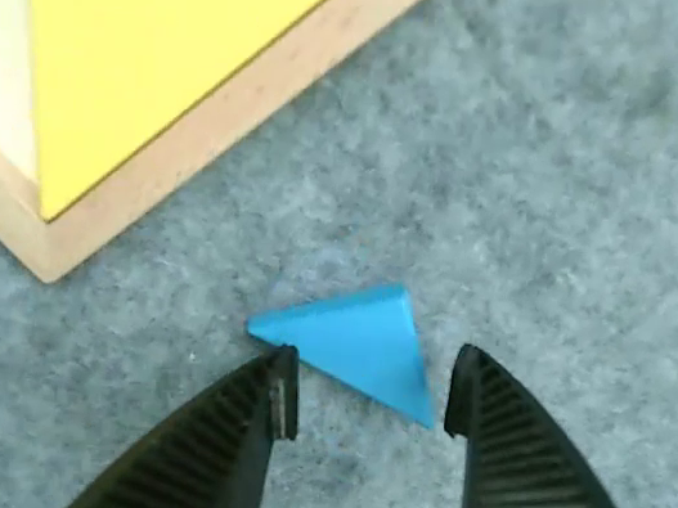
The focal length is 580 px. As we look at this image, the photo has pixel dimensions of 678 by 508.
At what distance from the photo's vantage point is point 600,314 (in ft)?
0.430

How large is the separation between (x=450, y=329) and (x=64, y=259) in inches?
3.27

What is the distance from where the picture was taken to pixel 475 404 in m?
0.103

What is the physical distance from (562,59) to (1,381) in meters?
0.138

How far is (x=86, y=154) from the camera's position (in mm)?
107

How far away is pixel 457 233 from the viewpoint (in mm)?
124

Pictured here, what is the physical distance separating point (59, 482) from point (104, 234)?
0.071 m

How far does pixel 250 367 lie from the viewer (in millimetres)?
111

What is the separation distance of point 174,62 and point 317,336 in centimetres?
5.9

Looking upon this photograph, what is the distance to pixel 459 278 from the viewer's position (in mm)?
127

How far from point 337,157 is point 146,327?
5.7 cm

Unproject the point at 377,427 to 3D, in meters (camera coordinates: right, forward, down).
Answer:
(0.009, 0.140, 0.042)

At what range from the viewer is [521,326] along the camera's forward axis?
13.2cm

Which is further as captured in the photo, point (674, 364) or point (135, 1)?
point (674, 364)

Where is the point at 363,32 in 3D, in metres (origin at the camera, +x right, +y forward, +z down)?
(0.004, 0.101, -0.039)

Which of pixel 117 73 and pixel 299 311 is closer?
pixel 117 73

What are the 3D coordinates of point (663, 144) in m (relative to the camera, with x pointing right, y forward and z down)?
(0.065, 0.118, -0.022)

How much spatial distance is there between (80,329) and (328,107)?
7.3 centimetres

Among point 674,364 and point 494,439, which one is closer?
point 494,439

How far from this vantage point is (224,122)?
0.349 ft

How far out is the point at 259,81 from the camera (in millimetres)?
104
